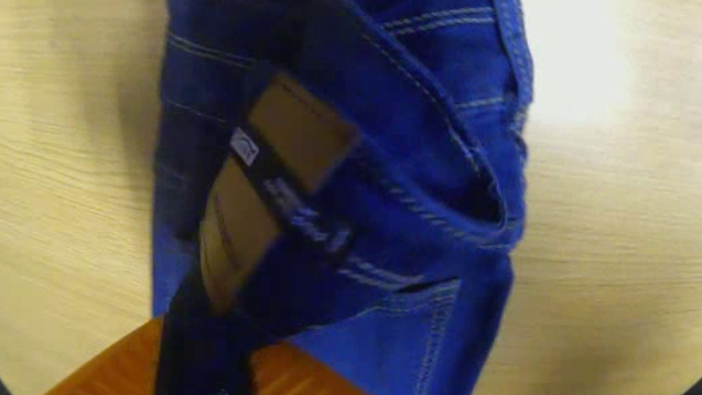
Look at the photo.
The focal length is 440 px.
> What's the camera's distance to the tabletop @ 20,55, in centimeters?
16 cm
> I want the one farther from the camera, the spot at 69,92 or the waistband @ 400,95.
The spot at 69,92
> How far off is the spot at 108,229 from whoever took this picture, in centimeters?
21 cm
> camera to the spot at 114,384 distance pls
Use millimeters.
87 mm
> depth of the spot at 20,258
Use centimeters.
24 cm
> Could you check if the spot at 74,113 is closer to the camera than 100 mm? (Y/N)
N
